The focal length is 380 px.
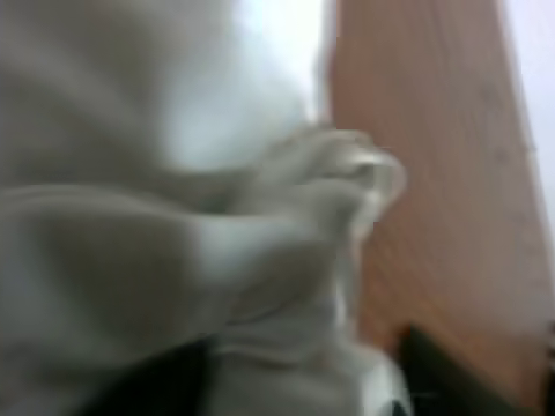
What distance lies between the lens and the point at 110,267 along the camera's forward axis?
0.286 ft

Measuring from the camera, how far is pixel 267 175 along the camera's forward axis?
12.1cm

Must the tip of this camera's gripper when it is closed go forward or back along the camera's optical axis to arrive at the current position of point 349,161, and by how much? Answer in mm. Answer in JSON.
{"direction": "forward", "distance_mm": 40}

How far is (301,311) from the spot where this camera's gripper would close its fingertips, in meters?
0.010

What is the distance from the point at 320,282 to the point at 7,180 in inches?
3.01

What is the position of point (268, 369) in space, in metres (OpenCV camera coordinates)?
(-0.002, 0.041, 0.095)

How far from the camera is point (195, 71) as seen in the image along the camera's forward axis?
10.4cm

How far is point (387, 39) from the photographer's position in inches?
7.11

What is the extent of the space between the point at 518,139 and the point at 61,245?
17.85 inches

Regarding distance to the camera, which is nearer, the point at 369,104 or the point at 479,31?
the point at 369,104

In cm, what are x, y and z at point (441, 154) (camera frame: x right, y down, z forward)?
(10.7, -3.5, 23.8)

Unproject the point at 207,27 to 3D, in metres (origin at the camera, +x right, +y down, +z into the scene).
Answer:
(-0.019, -0.051, 0.106)

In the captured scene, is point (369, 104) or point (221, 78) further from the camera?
point (369, 104)

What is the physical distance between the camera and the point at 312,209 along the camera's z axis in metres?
0.117

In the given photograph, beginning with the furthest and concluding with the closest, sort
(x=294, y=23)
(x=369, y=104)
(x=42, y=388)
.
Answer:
(x=369, y=104), (x=294, y=23), (x=42, y=388)

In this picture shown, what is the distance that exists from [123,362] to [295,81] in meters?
0.102

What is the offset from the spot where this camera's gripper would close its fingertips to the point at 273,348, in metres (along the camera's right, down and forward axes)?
(-0.006, 0.003, 0.003)

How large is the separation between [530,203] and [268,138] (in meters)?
0.473

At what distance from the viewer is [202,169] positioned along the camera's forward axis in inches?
4.15

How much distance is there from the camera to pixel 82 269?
0.084m

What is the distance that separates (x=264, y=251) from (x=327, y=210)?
0.027 meters

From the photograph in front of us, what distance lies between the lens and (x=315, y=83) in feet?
0.465

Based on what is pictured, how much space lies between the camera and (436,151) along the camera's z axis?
23.3cm

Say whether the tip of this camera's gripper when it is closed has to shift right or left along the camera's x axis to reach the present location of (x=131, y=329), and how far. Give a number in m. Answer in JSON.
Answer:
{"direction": "left", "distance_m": 0.040}

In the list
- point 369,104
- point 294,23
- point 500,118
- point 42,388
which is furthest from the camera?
point 500,118

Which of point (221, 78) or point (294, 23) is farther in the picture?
point (294, 23)

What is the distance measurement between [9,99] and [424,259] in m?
0.218
